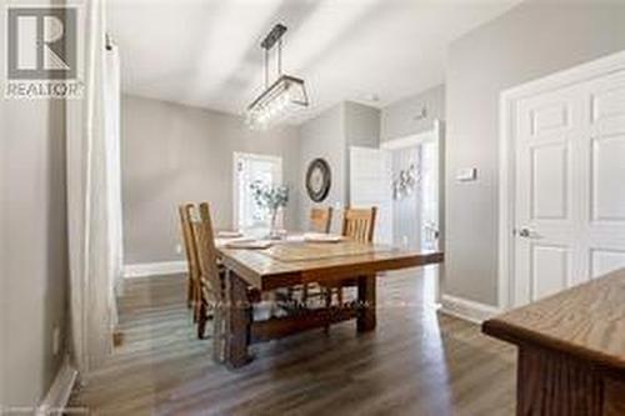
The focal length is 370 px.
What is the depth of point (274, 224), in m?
3.611
